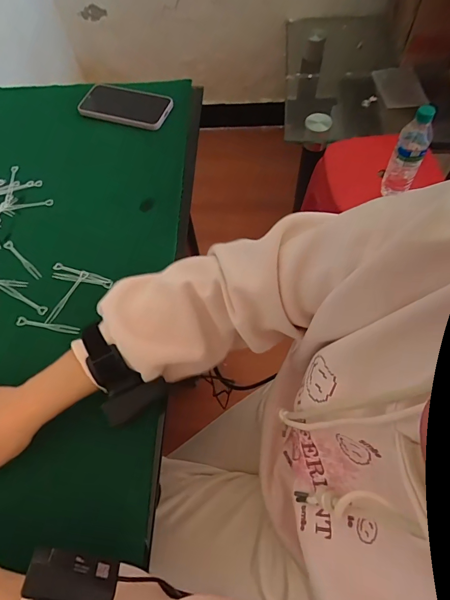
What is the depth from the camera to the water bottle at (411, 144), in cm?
84.2
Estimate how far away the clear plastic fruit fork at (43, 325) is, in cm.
48.6
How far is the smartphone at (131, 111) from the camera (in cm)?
67.6
